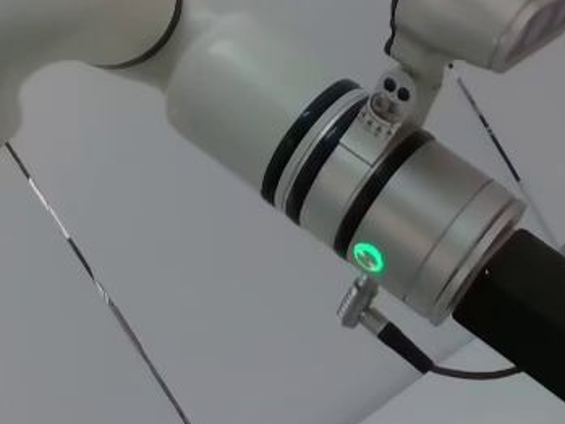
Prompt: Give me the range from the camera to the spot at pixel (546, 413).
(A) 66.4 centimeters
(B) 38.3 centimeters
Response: (A)

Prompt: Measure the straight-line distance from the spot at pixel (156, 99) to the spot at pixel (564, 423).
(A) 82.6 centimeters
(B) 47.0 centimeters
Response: (B)

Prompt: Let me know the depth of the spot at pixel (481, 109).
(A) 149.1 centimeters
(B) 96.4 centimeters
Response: (B)

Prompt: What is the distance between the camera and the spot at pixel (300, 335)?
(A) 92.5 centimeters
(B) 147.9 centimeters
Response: (A)

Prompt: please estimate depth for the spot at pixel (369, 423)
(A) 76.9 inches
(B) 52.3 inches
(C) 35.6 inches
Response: (C)

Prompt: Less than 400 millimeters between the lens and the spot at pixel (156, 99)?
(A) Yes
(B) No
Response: (B)

